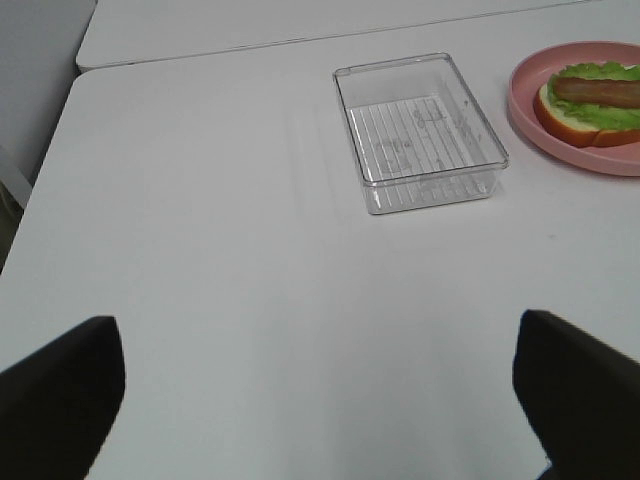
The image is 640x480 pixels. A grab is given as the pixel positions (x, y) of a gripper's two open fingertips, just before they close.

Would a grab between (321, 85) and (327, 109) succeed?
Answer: No

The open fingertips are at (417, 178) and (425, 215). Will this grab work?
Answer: Yes

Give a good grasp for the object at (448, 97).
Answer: [[435, 114], [477, 92]]

